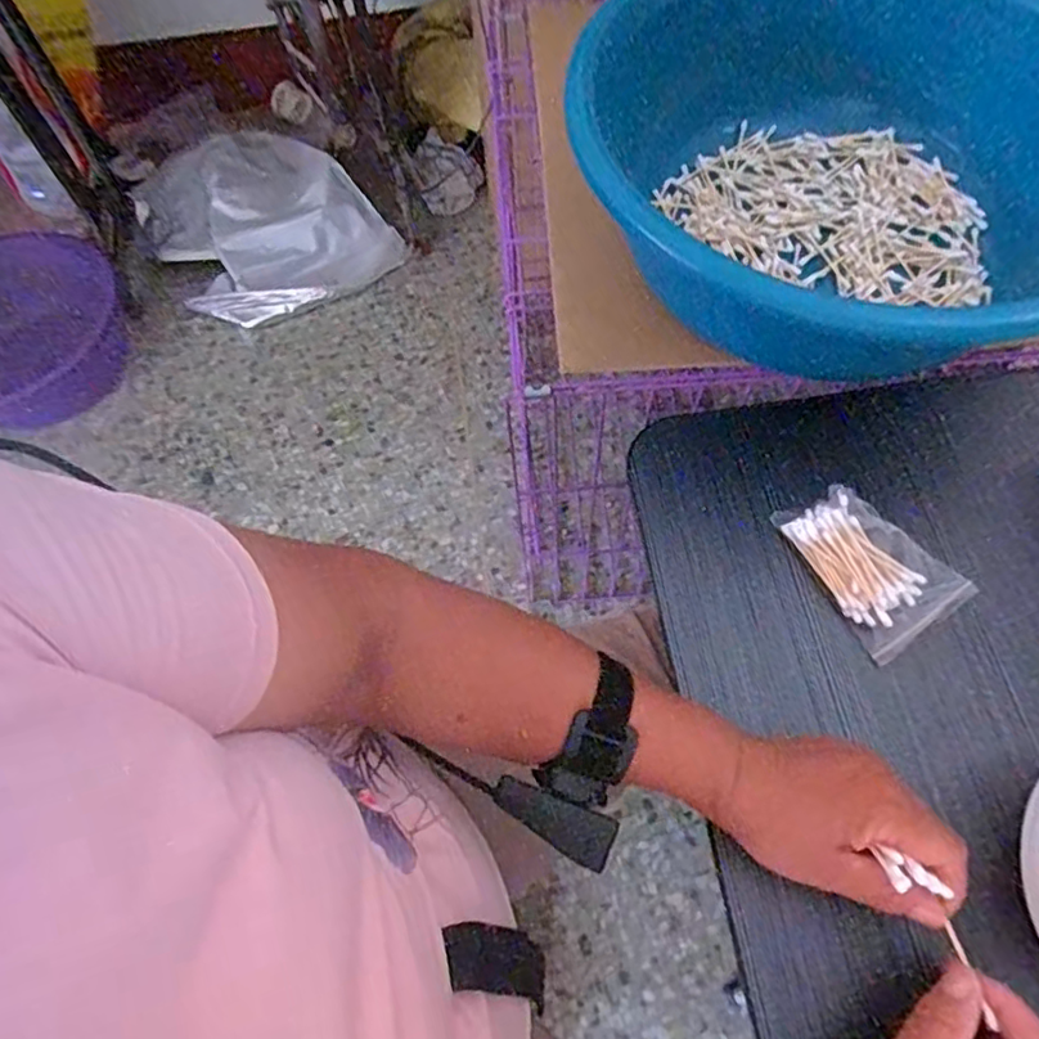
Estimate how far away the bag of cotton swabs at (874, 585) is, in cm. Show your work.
Endpoints: (829, 486), (932, 624)
Physical size ≈ 11.4 cm
Apparent size = sqrt((932 - 829)^2 + (624 - 486)^2) = 172 px
Focal length ≈ 720 px
Depth = focal length * physical size / apparent size = 720 * 11.4 / 172 = 47.7 cm
